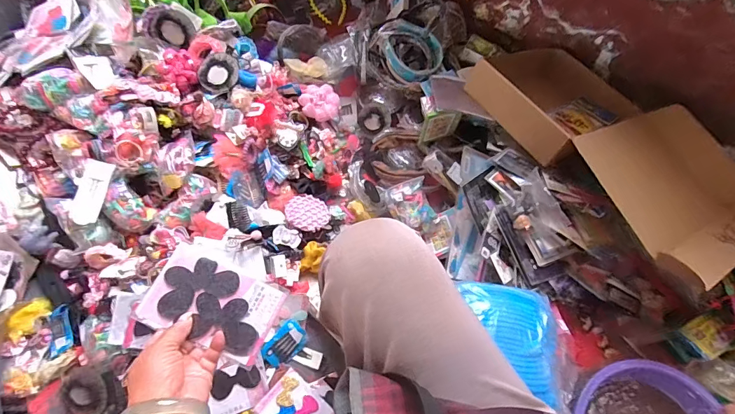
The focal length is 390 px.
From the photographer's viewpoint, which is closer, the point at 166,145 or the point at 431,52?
the point at 166,145

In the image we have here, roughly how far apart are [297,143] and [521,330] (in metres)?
0.607

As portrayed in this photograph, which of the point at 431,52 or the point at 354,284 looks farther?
the point at 431,52

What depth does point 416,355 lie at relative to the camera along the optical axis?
36.9 centimetres

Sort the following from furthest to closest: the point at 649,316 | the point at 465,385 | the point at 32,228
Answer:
the point at 649,316 > the point at 32,228 > the point at 465,385

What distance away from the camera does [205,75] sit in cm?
91.0

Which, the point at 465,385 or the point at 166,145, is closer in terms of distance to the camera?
the point at 465,385

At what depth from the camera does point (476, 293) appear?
27.61 inches

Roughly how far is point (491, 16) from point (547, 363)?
0.945 meters

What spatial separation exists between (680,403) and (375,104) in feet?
2.957

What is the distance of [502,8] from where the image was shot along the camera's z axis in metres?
1.107

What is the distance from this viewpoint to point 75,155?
798mm

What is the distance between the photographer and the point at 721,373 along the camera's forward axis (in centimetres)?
76.8

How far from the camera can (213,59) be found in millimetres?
910

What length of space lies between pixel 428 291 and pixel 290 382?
492mm

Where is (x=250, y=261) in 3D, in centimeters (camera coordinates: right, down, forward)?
(-23.6, 11.1, 78.5)

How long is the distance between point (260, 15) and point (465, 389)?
3.669 feet

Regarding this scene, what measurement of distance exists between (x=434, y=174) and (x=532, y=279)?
0.312 metres

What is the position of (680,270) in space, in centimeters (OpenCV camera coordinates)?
(51.1, 10.5, 65.2)

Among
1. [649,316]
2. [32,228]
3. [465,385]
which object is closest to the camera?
[465,385]

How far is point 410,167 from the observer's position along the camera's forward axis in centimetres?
96.0

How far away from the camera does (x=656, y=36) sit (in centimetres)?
93.3

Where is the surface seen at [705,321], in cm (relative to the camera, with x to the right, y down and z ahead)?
(70.2, 23.9, 82.7)
